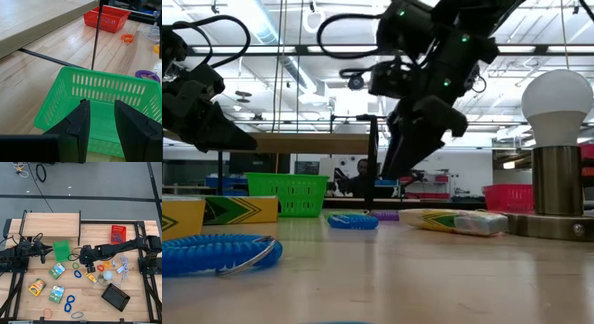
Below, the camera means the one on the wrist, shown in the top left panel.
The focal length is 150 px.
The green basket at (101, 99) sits 10.1in from the camera.
